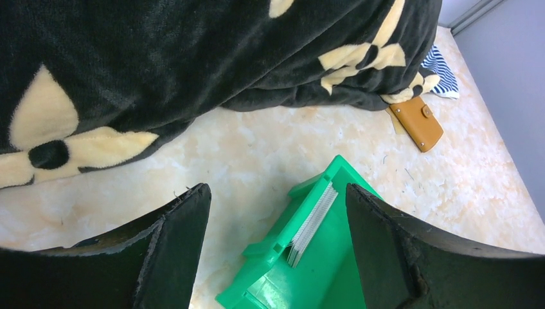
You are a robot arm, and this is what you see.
> From the camera's point of view, which is nearer: the surface at (x=361, y=112) or the surface at (x=208, y=29)?
A: the surface at (x=208, y=29)
B: the surface at (x=361, y=112)
A
> Please tell me the depth of the surface at (x=220, y=221) as seen from the camera.
A: 21.1 cm
B: 42.0 cm
C: 29.8 cm
C
> Taking the surface at (x=385, y=17) as the closer one, how much farther is the surface at (x=371, y=141)?
A: 14.1 cm
B: 7.4 cm
A
> Estimate depth: the surface at (x=207, y=104).
A: 42.1 cm
B: 108.7 cm
C: 26.2 cm
D: 67.6 cm
C
> Let me know the depth of the surface at (x=220, y=271).
A: 27.9 cm
B: 6.3 cm
C: 13.2 cm
A
